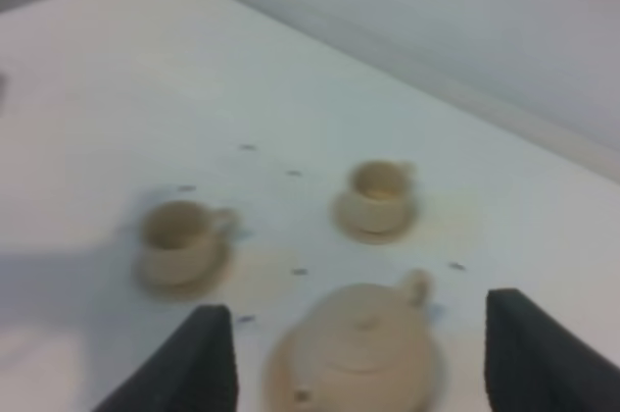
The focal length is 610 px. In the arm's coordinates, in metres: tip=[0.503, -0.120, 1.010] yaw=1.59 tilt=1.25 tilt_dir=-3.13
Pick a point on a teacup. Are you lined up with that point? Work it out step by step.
Teacup: at (179, 229)
Going straight down, the gripper lands: below the picture
Offset right in the picture: about -0.109 m
Offset up in the picture: about 0.255 m
Picture right, in the arm's axes = (cos(yaw), sin(yaw)) = (cos(1.59), sin(1.59)) = (-0.019, 1.000)
Picture up, in the arm's axes = (-sin(yaw), cos(yaw)) = (-1.000, -0.019)
Move = offset right * picture right + offset up * picture up = -0.109 * (-0.019, 1.000) + 0.255 * (-1.000, -0.019) = (-0.253, -0.114) m
Target = tip + move = (0.503, -0.120) + (-0.253, -0.114) = (0.250, -0.234) m
Length of the move = sqrt((-0.253)^2 + (-0.114)^2) = 0.277 m
Lined up (within 0.02 m)? 0.277 >= 0.02, so no
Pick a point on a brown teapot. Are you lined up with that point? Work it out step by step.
Brown teapot: at (358, 356)
Going straight down, the gripper lands: below the picture
Offset right in the picture: about 0.019 m
Offset up in the picture: about 0.125 m
Picture right, in the arm's axes = (cos(yaw), sin(yaw)) = (cos(1.59), sin(1.59)) = (-0.019, 1.000)
Picture up, in the arm's axes = (-sin(yaw), cos(yaw)) = (-1.000, -0.019)
Move = offset right * picture right + offset up * picture up = 0.019 * (-0.019, 1.000) + 0.125 * (-1.000, -0.019) = (-0.125, 0.017) m
Target = tip + move = (0.503, -0.120) + (-0.125, 0.017) = (0.378, -0.103) m
Length of the move = sqrt((-0.125)^2 + 0.017^2) = 0.126 m
Lined up (within 0.02 m)? 0.126 >= 0.02, so no
